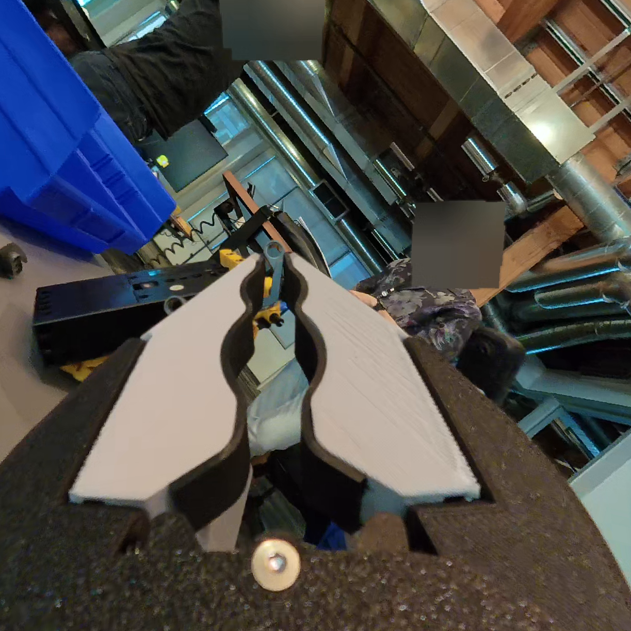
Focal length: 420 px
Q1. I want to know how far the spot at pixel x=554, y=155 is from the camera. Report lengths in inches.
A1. Maybe 93.5 in.

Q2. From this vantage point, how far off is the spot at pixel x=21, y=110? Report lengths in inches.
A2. About 9.4 in from the camera.

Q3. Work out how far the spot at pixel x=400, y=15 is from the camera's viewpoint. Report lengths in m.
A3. Roughly 2.531 m.

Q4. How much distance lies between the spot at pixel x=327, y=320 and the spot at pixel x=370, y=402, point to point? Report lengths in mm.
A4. I get 27 mm.

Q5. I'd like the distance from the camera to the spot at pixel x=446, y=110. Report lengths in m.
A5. Close to 3.642 m.

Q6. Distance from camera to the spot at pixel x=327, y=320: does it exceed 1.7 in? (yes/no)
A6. Yes.

